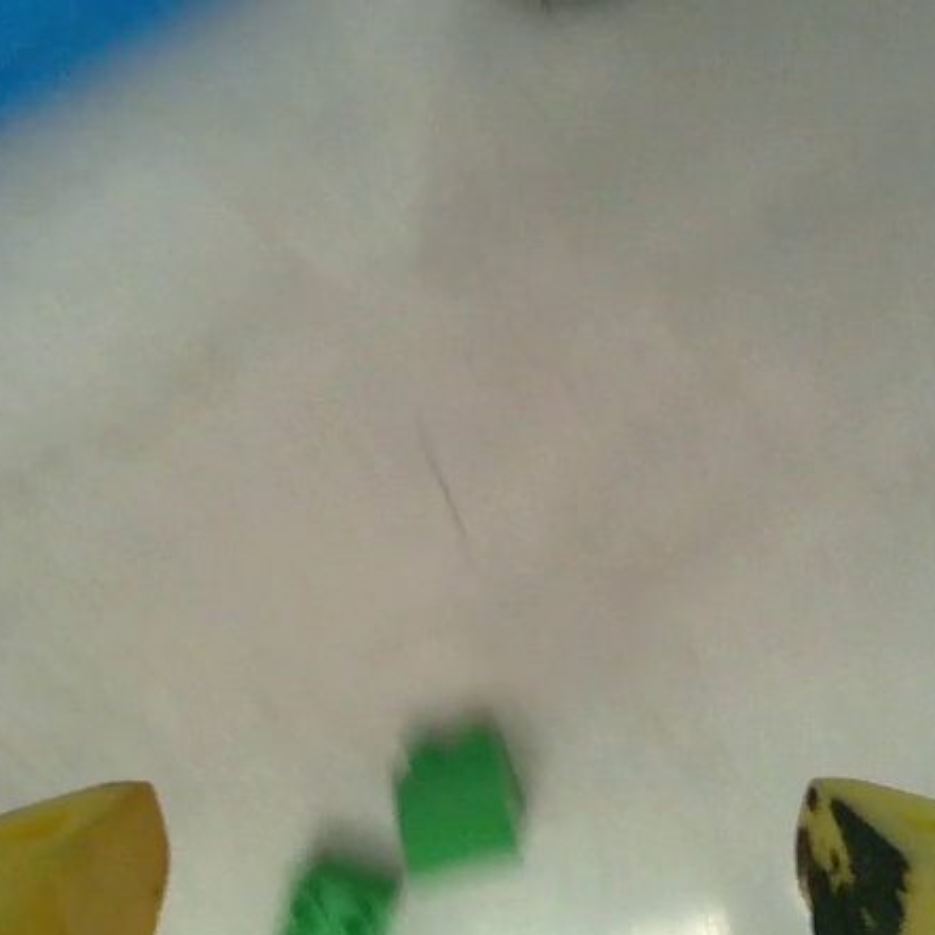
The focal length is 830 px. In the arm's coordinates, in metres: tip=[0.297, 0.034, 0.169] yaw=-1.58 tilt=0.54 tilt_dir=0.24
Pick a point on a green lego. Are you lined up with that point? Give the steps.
Green lego: at (460, 798)
Going straight down, the gripper lands at: (555, 658)
Offset right in the image ≈ -0.026 m
Offset up in the image ≈ -0.036 m
Image right, in the arm's axes = (cos(yaw), sin(yaw)) = (cos(-1.58), sin(-1.58)) = (-0.009, -1.000)
Image up, in the arm's axes = (-sin(yaw), cos(yaw)) = (1.000, -0.009)
Move = offset right × image right + offset up × image up = -0.026 × (-0.009, -1.000) + (-0.036) × (1.000, -0.009) = (-0.036, 0.026) m
Target = tip + move = (0.297, 0.034) + (-0.036, 0.026) = (0.261, 0.060) m
Distance to move = √((-0.036)² + 0.026²) = 0.044 m
Lined up (within 0.02 m)? 0.044 ≥ 0.02, so no
